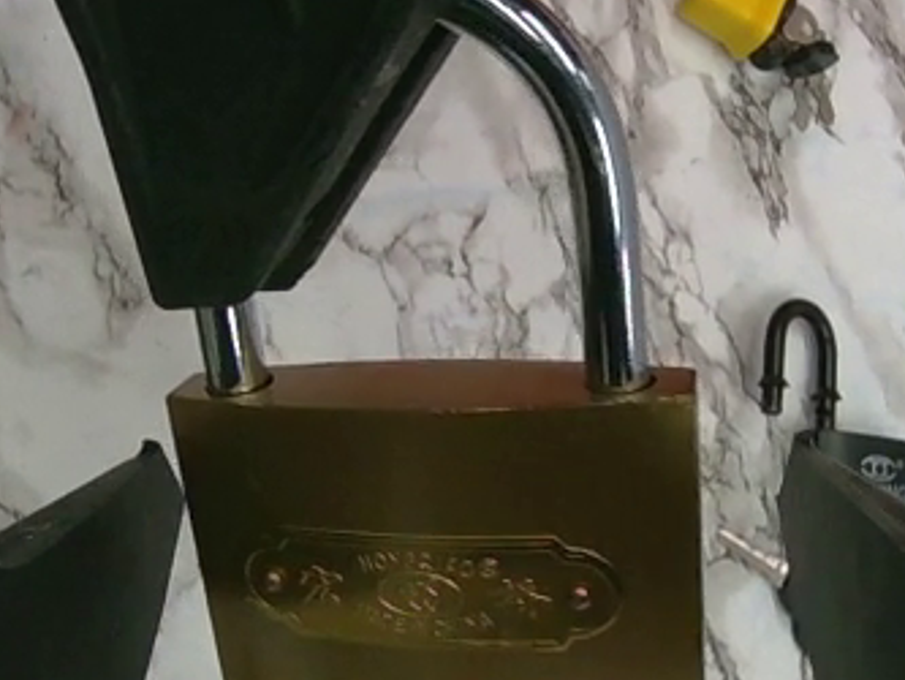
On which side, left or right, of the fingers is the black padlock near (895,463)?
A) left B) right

B)

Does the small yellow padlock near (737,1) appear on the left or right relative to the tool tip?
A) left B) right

B)

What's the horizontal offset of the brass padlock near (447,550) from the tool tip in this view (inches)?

left by 0.1 inches

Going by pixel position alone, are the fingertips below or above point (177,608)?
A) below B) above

B)

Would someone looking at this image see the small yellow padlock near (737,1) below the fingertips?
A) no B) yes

A)

